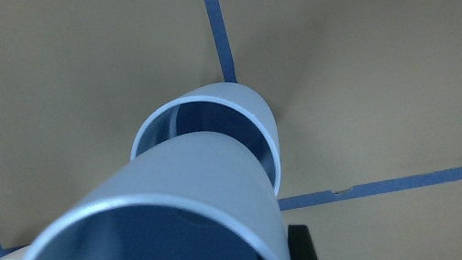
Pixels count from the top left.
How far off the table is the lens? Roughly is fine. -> About 30 cm
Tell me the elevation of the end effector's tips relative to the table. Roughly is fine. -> About 16 cm
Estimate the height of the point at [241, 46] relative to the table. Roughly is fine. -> About 0 cm
